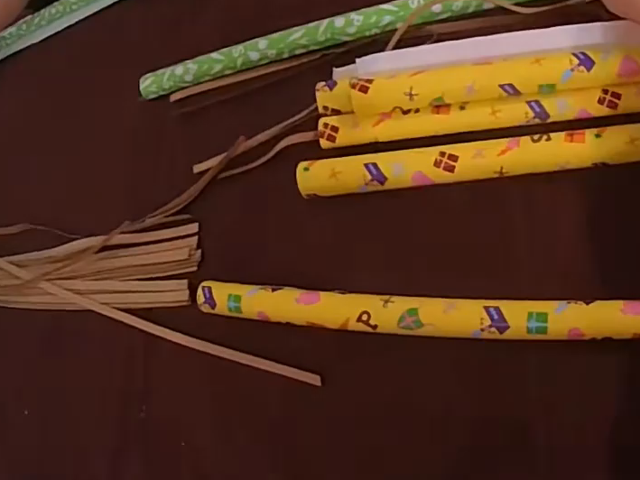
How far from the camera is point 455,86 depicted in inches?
17.88

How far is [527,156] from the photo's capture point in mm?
431

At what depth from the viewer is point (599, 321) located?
362 millimetres

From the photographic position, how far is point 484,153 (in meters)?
0.442

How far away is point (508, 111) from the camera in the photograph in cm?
44.9

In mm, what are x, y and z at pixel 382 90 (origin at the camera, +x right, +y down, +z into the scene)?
(54, -132, 479)

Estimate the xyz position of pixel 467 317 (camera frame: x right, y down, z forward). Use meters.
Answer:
(0.108, 0.059, 0.406)

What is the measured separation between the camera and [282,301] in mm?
475

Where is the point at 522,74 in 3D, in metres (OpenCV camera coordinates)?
(0.167, -0.139, 0.429)

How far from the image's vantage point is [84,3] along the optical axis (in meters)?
0.862

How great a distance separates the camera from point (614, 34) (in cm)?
39.9

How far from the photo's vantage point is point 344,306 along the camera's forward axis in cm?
44.9
